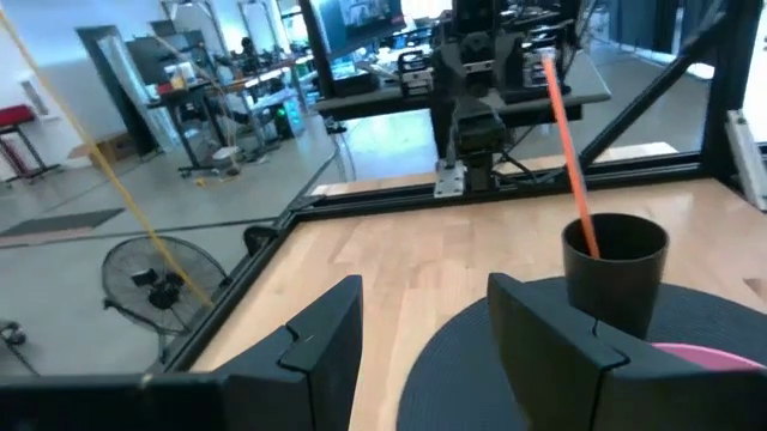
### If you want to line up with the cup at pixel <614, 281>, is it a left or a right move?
right

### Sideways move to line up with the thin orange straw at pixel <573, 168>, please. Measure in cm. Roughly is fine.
right 15 centimetres

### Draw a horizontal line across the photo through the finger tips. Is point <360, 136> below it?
no

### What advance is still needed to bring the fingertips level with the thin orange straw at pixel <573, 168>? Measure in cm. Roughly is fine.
24 centimetres

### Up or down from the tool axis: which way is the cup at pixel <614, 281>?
down

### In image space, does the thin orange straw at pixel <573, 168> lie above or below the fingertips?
above

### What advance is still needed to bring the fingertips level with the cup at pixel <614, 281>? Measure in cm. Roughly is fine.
16 centimetres

